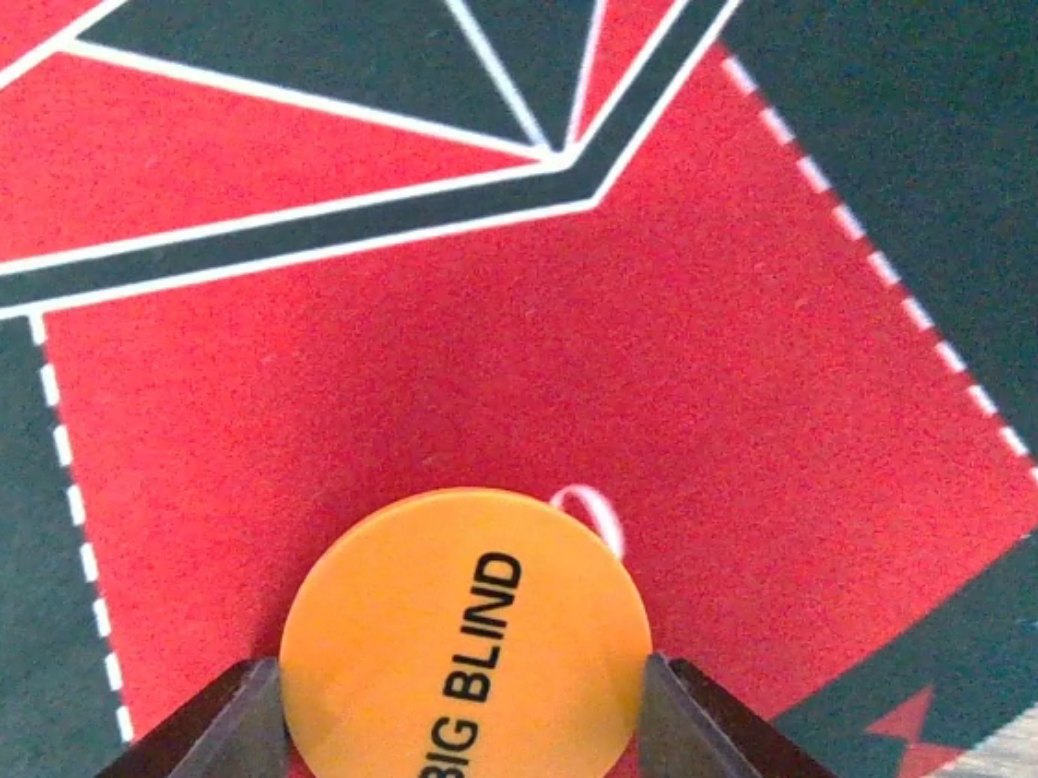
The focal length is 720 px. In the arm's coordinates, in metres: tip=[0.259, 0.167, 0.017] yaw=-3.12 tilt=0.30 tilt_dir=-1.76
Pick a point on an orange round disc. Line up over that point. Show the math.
Orange round disc: pixel (467, 660)
Spot straight below the gripper: (461, 702)
Gap right in the image ≈ 0.000 m
Gap up in the image ≈ 0.009 m
Image right, in the arm's axes = (cos(yaw), sin(yaw)) = (cos(-3.12), sin(-3.12)) = (-1.000, -0.022)
Image up, in the arm's axes = (-sin(yaw), cos(yaw)) = (0.022, -1.000)
Move = gap right × image right + gap up × image up = 0.000 × (-1.000, -0.022) + 0.009 × (0.022, -1.000) = (0.000, -0.009) m
Goal = tip + move = (0.259, 0.167) + (0.000, -0.009) = (0.259, 0.158) m
Length of the move = √(0.000² + (-0.009)²) = 0.009 m
Lined up to begin with (within 0.02 m)? 0.009 < 0.02, so yes
